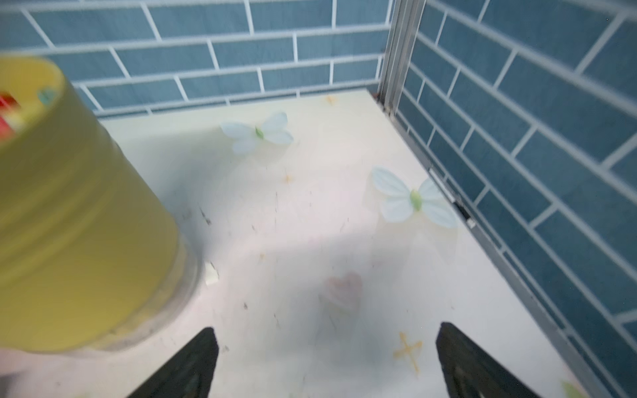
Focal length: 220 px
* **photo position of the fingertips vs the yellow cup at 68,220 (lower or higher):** lower
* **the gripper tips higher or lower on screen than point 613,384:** higher
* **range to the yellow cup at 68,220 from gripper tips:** 5 in
